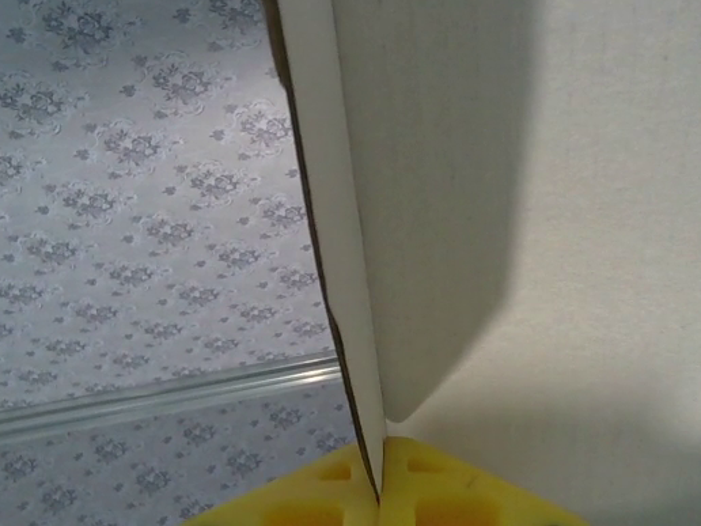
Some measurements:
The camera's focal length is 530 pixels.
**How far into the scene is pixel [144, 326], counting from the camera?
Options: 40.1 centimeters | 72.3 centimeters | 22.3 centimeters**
72.3 centimeters

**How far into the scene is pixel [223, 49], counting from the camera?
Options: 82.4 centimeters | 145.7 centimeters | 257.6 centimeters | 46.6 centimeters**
46.6 centimeters

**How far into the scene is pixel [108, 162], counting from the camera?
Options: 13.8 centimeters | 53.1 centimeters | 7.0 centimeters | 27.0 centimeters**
53.1 centimeters

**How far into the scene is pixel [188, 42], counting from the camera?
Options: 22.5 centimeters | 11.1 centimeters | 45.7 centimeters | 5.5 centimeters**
45.7 centimeters

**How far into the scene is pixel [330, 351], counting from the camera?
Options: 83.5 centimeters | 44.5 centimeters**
83.5 centimeters

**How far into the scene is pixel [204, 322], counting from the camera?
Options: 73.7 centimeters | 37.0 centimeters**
73.7 centimeters

